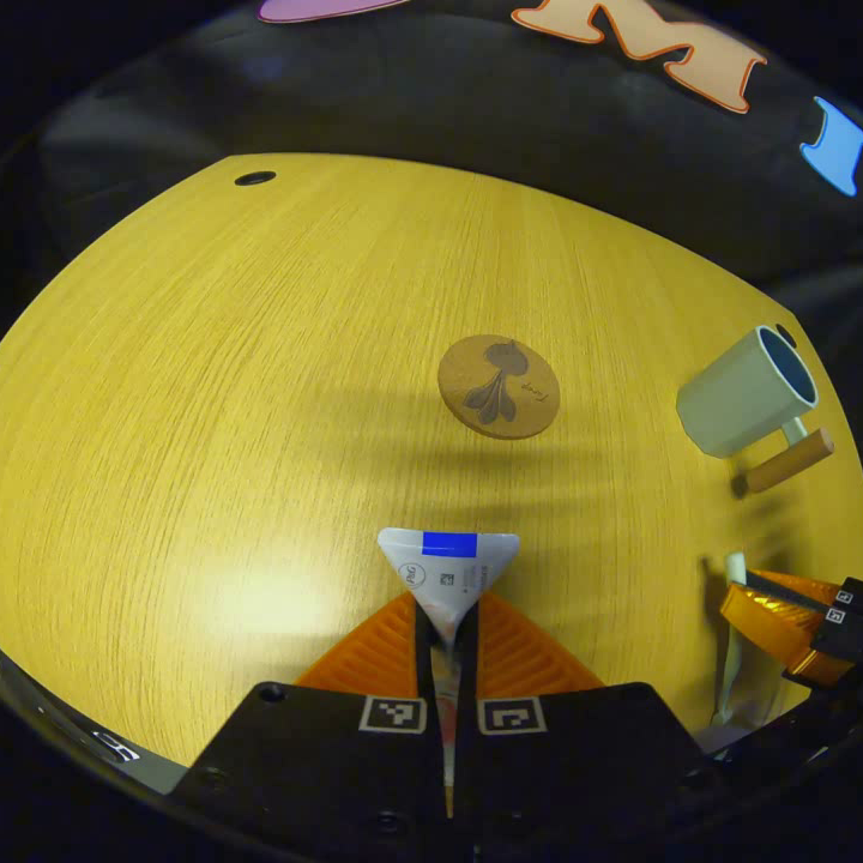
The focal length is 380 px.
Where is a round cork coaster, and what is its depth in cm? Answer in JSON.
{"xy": [499, 387], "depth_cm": 23.5}
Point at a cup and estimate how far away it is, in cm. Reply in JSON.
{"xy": [749, 397], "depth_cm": 20.5}
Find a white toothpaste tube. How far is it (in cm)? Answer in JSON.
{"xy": [451, 565], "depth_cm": 12.6}
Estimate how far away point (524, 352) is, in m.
0.256
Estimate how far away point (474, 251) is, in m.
0.304
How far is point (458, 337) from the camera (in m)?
0.247
